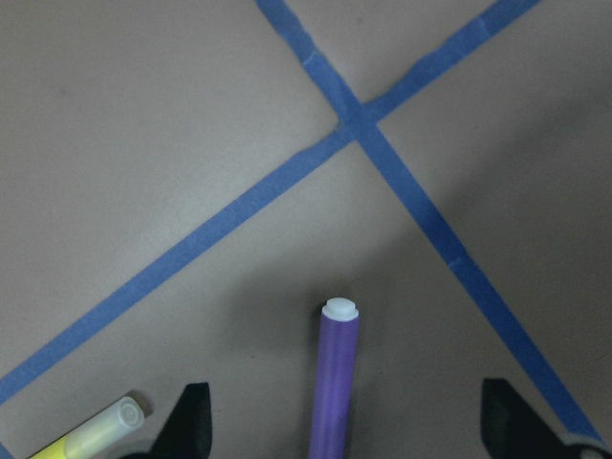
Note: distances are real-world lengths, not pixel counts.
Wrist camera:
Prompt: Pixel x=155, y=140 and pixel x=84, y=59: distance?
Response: 43 millimetres

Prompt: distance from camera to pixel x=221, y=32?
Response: 175 millimetres

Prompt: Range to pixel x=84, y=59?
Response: 181 millimetres

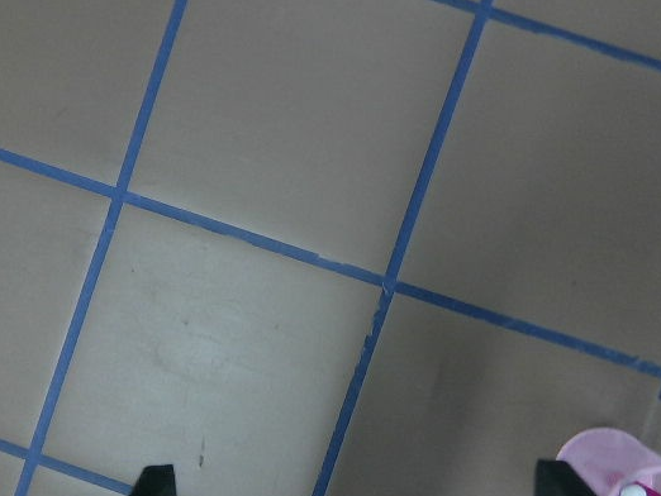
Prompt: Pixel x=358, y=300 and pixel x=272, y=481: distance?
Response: 169 millimetres

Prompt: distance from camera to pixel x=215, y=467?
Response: 489 millimetres

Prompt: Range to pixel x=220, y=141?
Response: 489 millimetres

